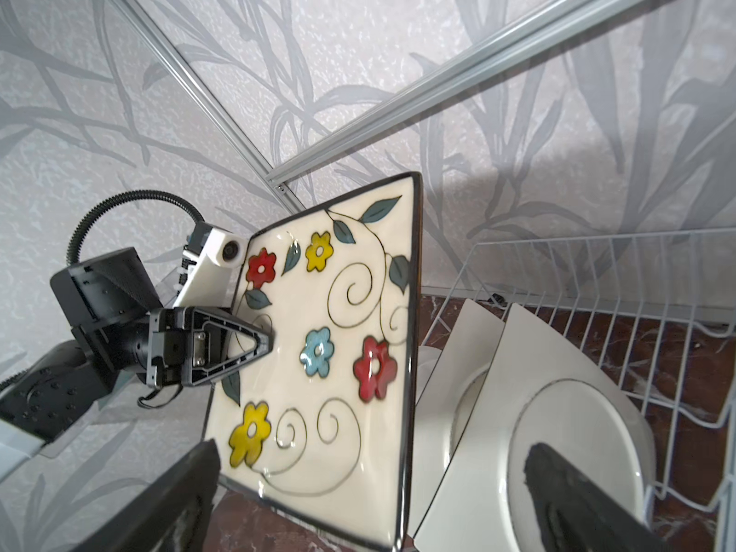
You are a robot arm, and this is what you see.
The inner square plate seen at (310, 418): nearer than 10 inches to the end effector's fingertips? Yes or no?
Yes
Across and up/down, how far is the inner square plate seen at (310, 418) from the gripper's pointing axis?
Left by 1.5 inches, down by 3.5 inches
